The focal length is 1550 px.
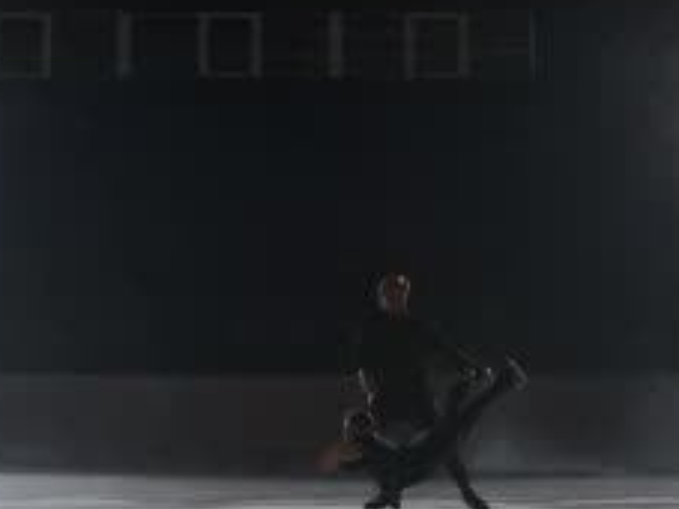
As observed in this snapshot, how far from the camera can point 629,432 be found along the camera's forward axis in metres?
18.4

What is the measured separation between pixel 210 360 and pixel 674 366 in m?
6.05

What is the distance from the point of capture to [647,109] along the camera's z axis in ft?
68.0

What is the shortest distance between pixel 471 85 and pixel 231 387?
5599 millimetres

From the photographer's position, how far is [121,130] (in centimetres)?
2092

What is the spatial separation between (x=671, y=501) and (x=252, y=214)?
8.54m

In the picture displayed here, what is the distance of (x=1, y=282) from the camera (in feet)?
67.1

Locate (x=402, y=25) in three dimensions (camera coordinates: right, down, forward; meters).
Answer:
(0.85, -3.11, 21.14)

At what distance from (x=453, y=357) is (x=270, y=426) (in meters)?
7.75

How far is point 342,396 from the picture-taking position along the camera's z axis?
1822 centimetres

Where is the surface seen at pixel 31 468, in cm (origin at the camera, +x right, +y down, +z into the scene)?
(-355, 246, 1767)

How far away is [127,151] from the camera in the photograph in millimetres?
20883

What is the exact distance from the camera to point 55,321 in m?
20.4

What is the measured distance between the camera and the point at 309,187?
68.3 feet

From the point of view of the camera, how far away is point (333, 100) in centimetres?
2097

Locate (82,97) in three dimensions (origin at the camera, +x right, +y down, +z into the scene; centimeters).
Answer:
(-350, -214, 2099)

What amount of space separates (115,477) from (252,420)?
222 cm

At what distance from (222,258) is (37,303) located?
99.8 inches
